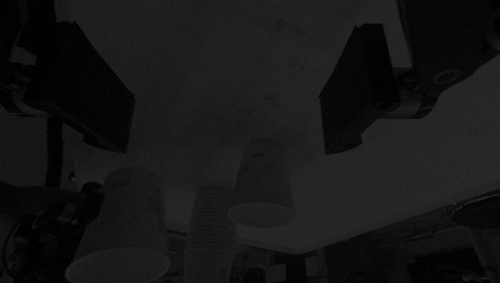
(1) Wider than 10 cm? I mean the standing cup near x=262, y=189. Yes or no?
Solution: no
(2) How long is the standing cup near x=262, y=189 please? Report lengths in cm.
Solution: 10.2 cm
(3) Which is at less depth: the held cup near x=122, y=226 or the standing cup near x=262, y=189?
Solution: the held cup
